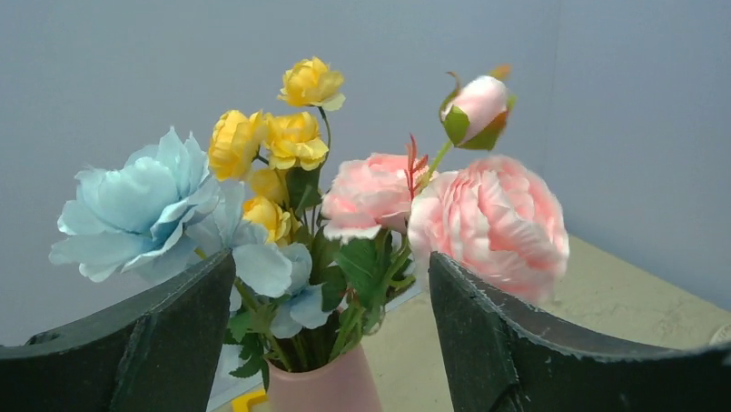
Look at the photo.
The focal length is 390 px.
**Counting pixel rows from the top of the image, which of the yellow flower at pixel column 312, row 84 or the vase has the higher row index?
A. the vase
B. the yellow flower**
A. the vase

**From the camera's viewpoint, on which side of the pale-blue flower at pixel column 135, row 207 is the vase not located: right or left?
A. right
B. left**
B. left

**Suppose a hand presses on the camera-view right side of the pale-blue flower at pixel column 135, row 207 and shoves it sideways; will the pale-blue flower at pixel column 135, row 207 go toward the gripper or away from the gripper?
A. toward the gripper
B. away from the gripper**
B. away from the gripper

